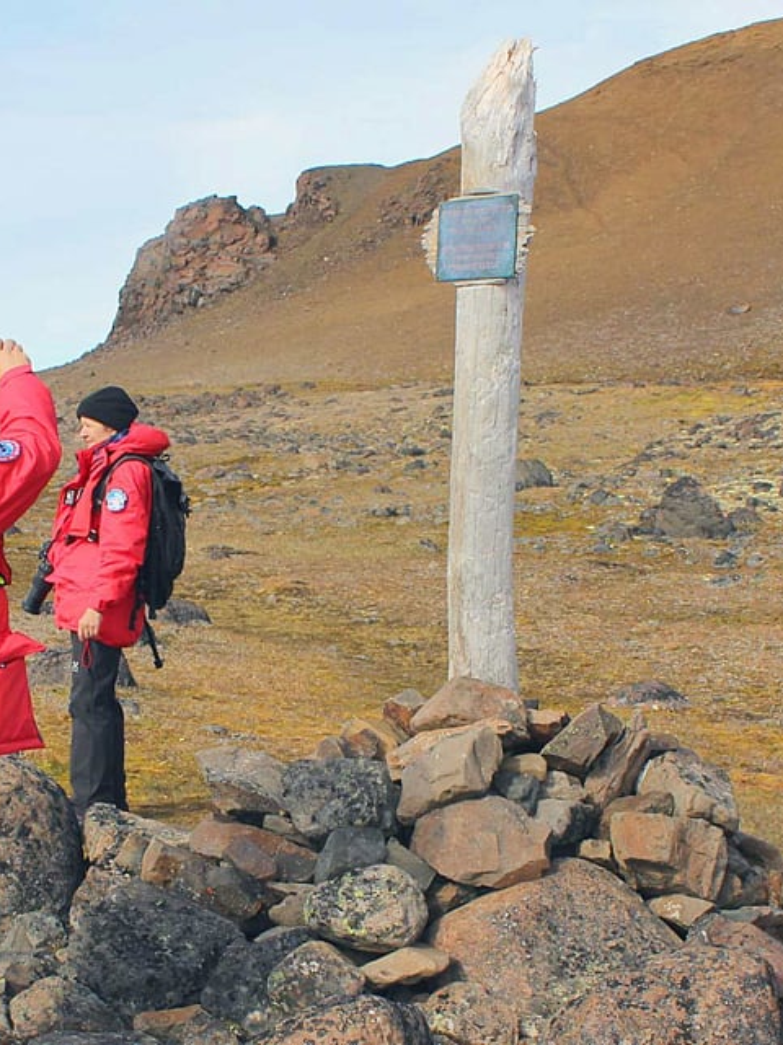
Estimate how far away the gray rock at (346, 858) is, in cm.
622.3
